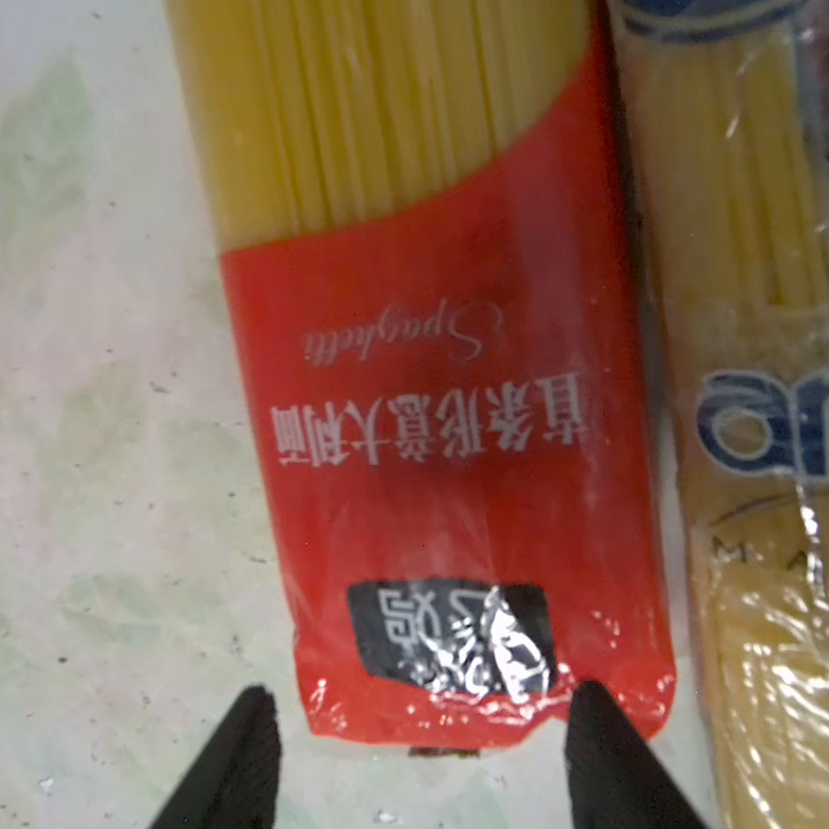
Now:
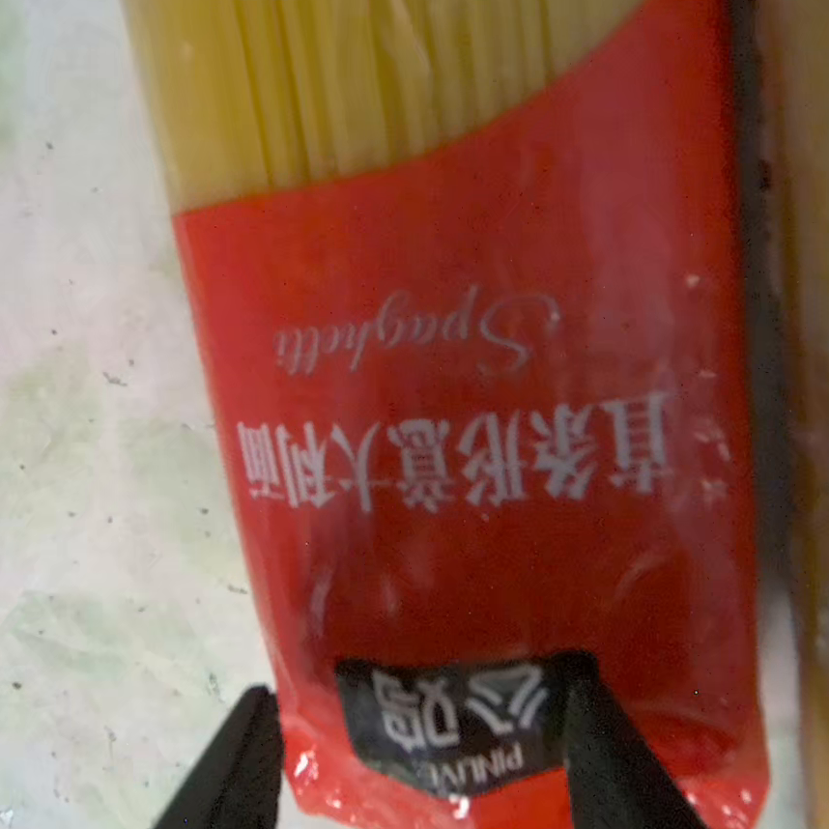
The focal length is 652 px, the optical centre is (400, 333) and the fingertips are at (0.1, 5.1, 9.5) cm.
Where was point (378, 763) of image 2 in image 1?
[381, 669]
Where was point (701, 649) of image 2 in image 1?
[615, 565]
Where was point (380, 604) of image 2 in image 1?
[383, 535]
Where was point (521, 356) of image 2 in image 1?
[478, 347]
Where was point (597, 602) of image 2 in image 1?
[540, 531]
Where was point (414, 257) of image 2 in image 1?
[405, 278]
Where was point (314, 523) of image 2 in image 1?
[332, 478]
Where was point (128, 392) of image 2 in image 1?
[170, 398]
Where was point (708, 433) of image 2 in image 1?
[609, 401]
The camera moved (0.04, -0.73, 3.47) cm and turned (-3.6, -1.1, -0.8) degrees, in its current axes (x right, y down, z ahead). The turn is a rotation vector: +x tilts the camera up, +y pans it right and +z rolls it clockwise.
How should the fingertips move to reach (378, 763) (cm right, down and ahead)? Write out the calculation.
Match in image 1: (381, 669)
Lens distortion: small
With the camera's turn undone = (381, 669) rotated by (3.6, 1.1, 0.8) degrees = (390, 618)
Disparity in y = 618 − 763 = -145 px
Pixels from centre = 618 − 333 = 285 px
Depth = (focal length × move down − pixels from centre × move ahead) / disparity = (652 × (-0.73) − 285 × 3.47) / (-145) = (-475.96 − 988.95) / (-145) = -1464.91 / (-145) = 10.1 cm
Right of the camera ≈ -0.4 cm
Down from the camera ≈ 6.2 cm
Offset = (right, down, depth) − fingertips = (-0.4, 6.2, 10.1) − (0.1, 5.1, 9.5) = (-0.5, 1.1, 0.6) cm
Between the fingers? maybe
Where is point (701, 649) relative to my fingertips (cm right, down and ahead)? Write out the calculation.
Match in image 1: (615, 565)
Lens distortion: small
With the camera's turn undone = (615, 565) rotated by (3.6, 1.1, 0.8) degrees = (622, 524)
Disparity in y = 524 − 649 = -125 px
Pixels from centre = 524 − 333 = 191 px
Depth = (focal length × move down − pixels from centre × move ahead) / disparity = (652 × (-0.73) − 191 × 3.47) / (-125) = (-475.96 − 662.77) / (-125) = -1138.73 / (-125) = 9.1 cm
Right of the camera ≈ 4.2 cm
Down from the camera ≈ 4.1 cm
Offset = (right, down, depth) − fingertips = (4.2, 4.1, 9.1) − (0.1, 5.1, 9.5) = (4.1, -1.0, -0.4) cm
Between the fingers? maybe
